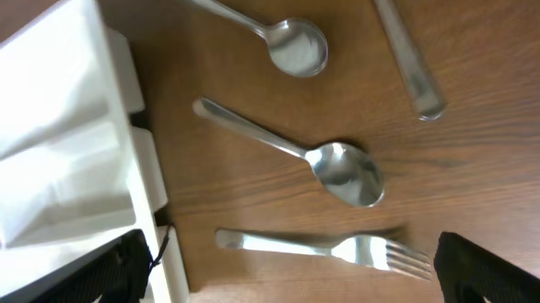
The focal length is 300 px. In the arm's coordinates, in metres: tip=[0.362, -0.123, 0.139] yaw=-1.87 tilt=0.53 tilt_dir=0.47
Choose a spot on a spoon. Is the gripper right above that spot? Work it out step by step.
Spoon: at (348, 174)
Spot straight below the gripper: (364, 171)
Error right in the image ≈ -0.013 m
Error up in the image ≈ -0.003 m
Image right, in the arm's axes = (cos(yaw), sin(yaw)) = (cos(-1.87), sin(-1.87)) = (-0.295, -0.956)
Image up, in the arm's axes = (-sin(yaw), cos(yaw)) = (0.956, -0.295)
Move = error right × image right + error up × image up = -0.013 × (-0.295, -0.956) + (-0.003) × (0.956, -0.295) = (0.001, 0.013) m
Goal = tip + move = (0.362, -0.123) + (0.001, 0.013) = (0.363, -0.110) m
Distance to move = √(0.001² + 0.013²) = 0.013 m
Lined up (within 0.02 m)? 0.013 < 0.02, so yes
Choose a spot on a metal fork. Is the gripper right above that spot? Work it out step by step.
Metal fork: at (367, 250)
Spot straight below the gripper: (364, 171)
Error right in the image ≈ 0.003 m
Error up in the image ≈ -0.061 m
Image right, in the arm's axes = (cos(yaw), sin(yaw)) = (cos(-1.87), sin(-1.87)) = (-0.295, -0.956)
Image up, in the arm's axes = (-sin(yaw), cos(yaw)) = (0.956, -0.295)
Move = error right × image right + error up × image up = 0.003 × (-0.295, -0.956) + (-0.061) × (0.956, -0.295) = (-0.059, 0.015) m
Goal = tip + move = (0.362, -0.123) + (-0.059, 0.015) = (0.303, -0.108) m
Distance to move = √((-0.059)² + 0.015²) = 0.061 m
Lined up (within 0.02 m)? 0.061 ≥ 0.02, so no
